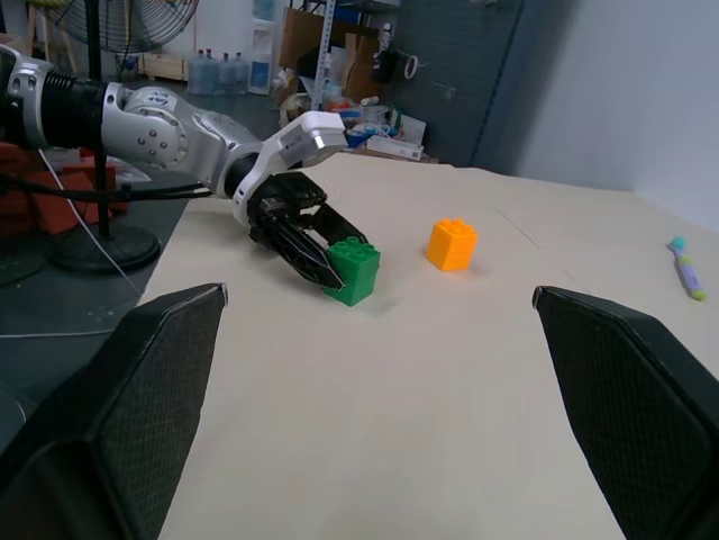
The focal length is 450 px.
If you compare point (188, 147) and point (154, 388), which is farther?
point (188, 147)

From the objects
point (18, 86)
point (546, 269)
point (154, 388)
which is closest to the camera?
point (154, 388)

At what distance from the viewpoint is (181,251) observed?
376 mm

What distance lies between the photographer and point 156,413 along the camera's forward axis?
0.066m

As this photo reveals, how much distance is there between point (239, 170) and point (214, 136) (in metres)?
0.033

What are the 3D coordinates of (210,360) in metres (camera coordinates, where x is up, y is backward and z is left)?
(-0.020, -0.094, 0.030)

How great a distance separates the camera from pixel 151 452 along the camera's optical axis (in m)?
0.064

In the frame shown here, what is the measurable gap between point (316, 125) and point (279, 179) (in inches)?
2.14

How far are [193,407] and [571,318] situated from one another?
0.074m

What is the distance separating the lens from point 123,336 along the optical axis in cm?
6.7

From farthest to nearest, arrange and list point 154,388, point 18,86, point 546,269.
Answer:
point 546,269, point 18,86, point 154,388

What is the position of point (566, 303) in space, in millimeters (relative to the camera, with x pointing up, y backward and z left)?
(-7, -89, -43)

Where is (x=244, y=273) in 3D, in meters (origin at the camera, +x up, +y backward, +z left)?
(-0.004, -0.360, 0.088)

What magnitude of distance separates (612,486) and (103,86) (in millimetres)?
402

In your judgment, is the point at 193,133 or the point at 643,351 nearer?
the point at 643,351

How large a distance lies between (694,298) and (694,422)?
52.3cm

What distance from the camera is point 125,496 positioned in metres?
0.057

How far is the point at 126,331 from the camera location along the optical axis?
6.8 cm

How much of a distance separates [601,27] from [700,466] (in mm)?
1140

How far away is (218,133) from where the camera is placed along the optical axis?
14.34 inches

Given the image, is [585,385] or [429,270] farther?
[429,270]

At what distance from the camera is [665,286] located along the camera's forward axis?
0.485 m

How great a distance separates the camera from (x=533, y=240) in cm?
53.4
